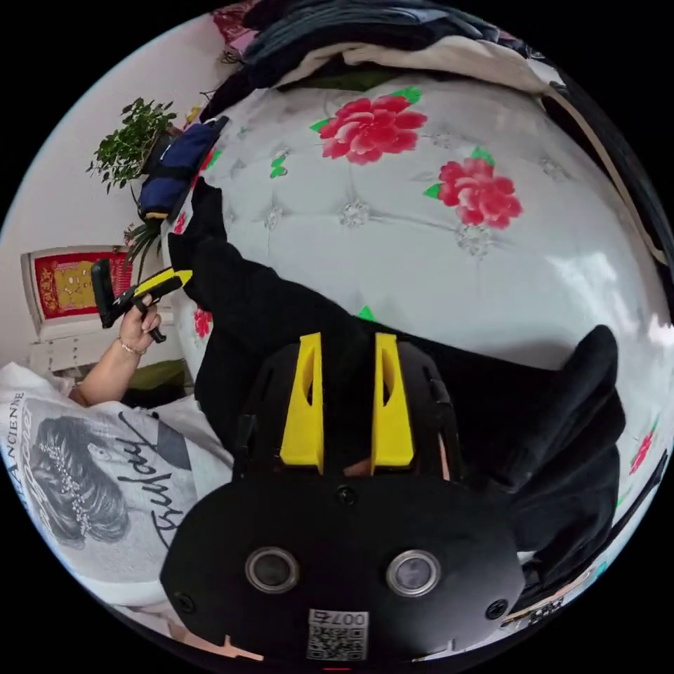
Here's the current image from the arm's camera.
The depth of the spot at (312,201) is 8.2 inches.
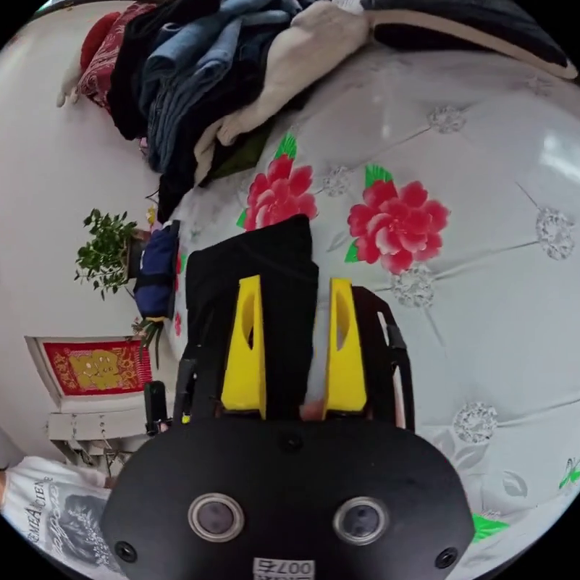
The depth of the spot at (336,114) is 7.6 inches.
